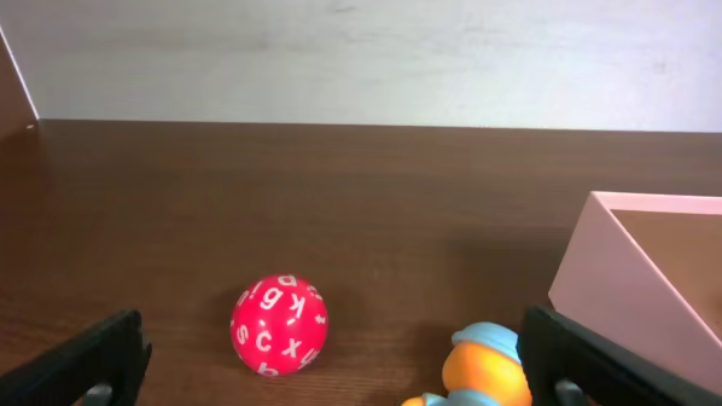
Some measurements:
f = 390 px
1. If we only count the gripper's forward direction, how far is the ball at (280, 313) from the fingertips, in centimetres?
Along the tool axis, the ball at (280, 313) sits beyond the tool tip by 11.1 cm.
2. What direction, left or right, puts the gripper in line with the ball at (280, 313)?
In the photo, the ball at (280, 313) is found to the left of the gripper.
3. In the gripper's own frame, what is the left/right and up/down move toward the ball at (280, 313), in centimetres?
In the gripper frame, pointing the fingers straight at the ball at (280, 313) calls for a shift of 3.4 cm to the left and 10.1 cm down.
